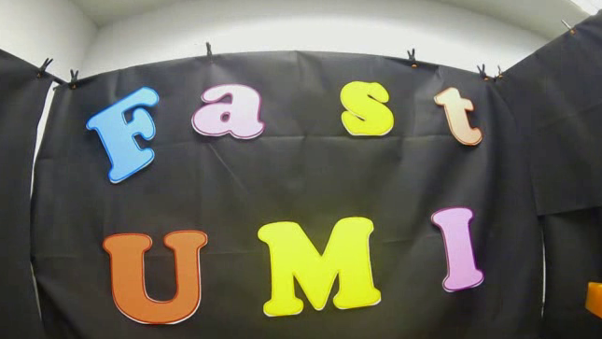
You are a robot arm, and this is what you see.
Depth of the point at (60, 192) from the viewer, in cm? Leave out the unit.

71.1

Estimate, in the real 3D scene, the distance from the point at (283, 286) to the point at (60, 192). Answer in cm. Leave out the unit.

76.5

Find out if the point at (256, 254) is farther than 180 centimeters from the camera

no

